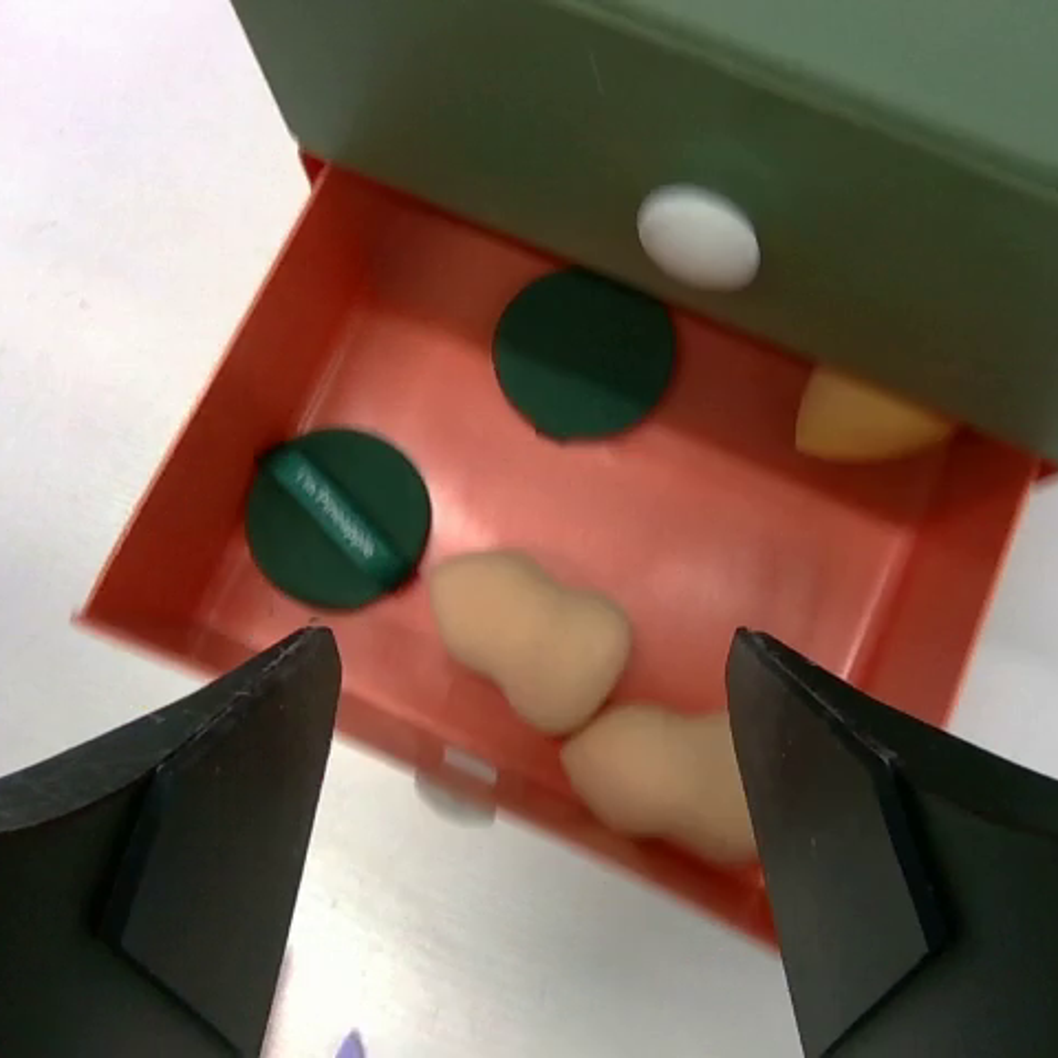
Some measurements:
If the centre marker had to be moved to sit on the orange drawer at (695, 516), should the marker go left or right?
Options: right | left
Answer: right
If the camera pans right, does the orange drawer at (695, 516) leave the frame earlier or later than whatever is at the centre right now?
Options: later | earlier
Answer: later
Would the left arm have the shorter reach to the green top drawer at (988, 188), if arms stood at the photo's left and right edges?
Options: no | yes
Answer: no
